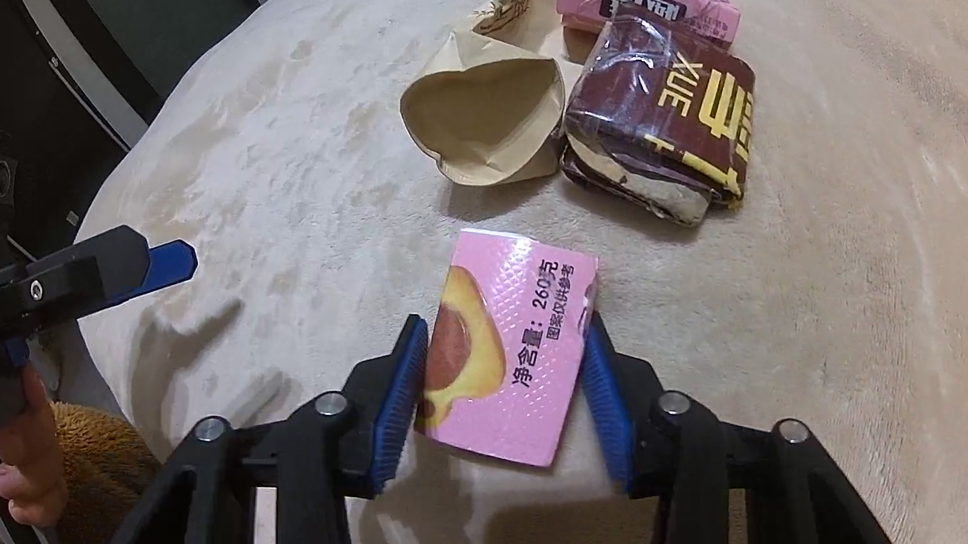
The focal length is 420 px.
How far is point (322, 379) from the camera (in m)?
0.146
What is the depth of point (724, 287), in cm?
10.7
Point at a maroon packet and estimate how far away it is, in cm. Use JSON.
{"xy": [660, 102], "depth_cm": 10.7}
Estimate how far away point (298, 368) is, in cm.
15.2
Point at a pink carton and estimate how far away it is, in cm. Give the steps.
Position in the image: (517, 301)
Edges: (433, 327), (579, 364)
Apparent size = √((579 - 433)² + (364 - 327)²) = 151 px
Physical size ≈ 4.0 cm
Depth = focal length × physical size / apparent size = 420 × 4.0 / 151 = 11.1 cm
